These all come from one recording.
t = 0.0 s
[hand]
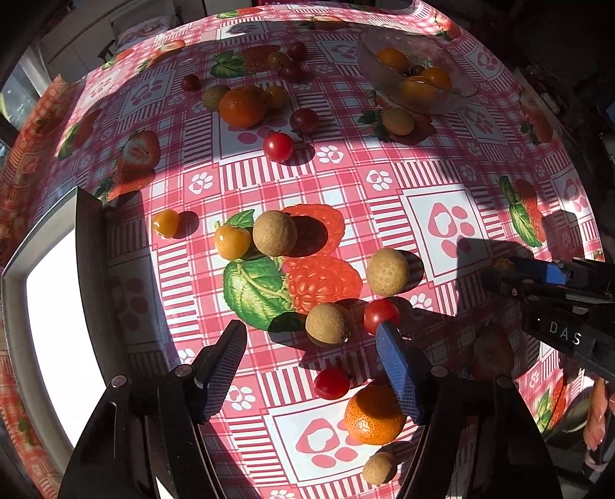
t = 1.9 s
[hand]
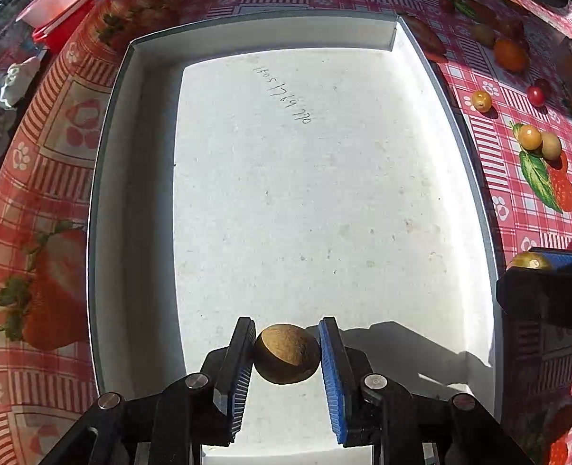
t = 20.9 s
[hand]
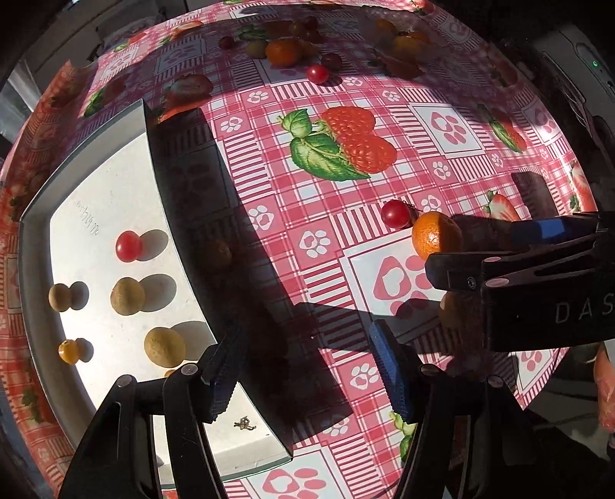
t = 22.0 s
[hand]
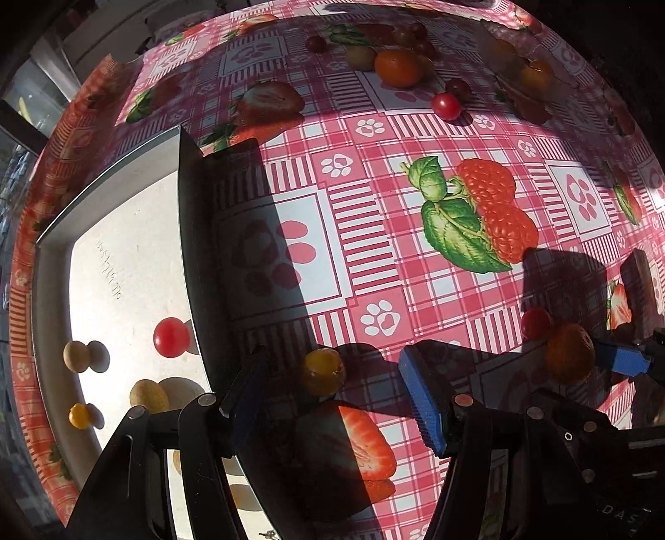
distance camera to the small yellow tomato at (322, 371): 10.7 cm
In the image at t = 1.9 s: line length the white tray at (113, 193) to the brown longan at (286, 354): 13.5 cm
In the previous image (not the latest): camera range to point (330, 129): 17.2 cm
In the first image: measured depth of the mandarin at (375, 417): 10.2 cm
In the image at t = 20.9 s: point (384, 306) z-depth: 14.9 cm
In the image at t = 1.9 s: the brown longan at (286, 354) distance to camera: 10.1 cm
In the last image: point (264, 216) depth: 14.1 cm
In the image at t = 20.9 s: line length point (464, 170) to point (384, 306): 15.2 cm
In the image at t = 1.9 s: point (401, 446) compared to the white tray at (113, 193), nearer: Point (401, 446)
